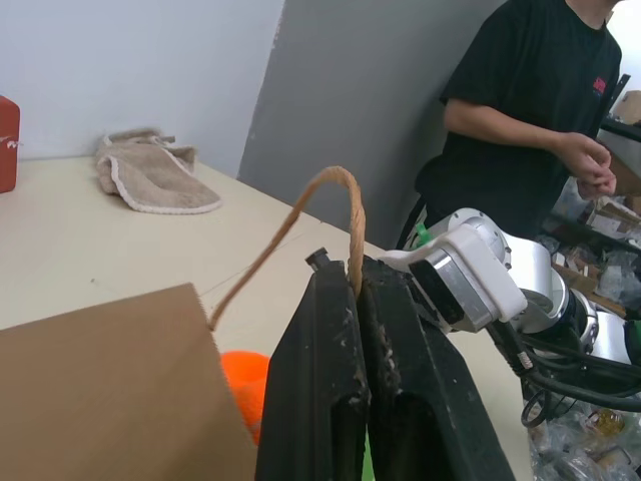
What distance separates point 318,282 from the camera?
78 mm

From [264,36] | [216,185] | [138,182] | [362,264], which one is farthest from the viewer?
[264,36]

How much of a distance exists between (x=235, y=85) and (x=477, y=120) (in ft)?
1.850

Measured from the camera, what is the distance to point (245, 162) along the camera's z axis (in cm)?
111.4

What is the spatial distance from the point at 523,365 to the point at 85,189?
576 millimetres

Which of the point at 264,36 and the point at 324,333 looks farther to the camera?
the point at 264,36

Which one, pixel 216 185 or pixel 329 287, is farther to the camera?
pixel 216 185

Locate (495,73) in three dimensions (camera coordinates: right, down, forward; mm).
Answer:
(399, -381, 898)

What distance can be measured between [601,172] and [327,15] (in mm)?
717

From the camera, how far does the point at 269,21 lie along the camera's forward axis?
91.4 cm

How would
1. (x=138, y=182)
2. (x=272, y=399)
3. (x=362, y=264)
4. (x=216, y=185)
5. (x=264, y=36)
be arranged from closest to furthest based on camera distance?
(x=272, y=399)
(x=362, y=264)
(x=138, y=182)
(x=216, y=185)
(x=264, y=36)

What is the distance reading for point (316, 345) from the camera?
0.063m

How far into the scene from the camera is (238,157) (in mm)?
1085

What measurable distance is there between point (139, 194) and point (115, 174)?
0.042 meters

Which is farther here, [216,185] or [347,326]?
[216,185]

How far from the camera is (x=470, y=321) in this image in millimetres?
165

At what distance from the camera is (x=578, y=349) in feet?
0.965

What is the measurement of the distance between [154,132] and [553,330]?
2.312ft

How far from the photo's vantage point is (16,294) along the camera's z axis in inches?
13.75

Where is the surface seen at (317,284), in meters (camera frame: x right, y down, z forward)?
(0.000, 0.009, 0.077)

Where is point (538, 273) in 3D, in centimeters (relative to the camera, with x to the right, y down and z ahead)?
(15.7, 2.4, 28.3)

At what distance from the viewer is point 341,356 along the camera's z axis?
6.1cm

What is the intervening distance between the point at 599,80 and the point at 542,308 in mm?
895
